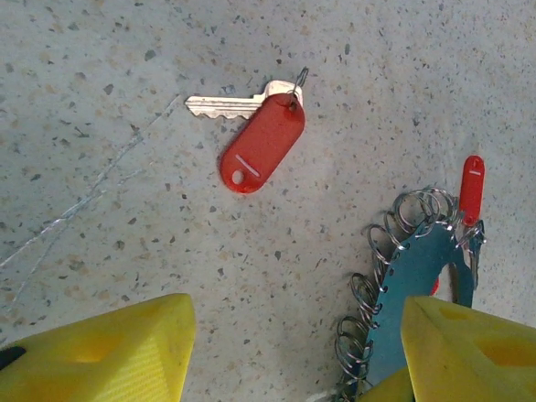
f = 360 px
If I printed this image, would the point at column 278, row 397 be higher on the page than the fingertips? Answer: No
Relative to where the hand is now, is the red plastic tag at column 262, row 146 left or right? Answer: Left
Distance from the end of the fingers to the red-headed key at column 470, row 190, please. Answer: 198 mm
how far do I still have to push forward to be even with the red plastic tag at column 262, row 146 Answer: 73 mm
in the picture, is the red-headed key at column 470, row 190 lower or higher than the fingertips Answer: Higher
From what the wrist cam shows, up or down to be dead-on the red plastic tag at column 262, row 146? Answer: Up
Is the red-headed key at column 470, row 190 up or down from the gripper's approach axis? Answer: Down
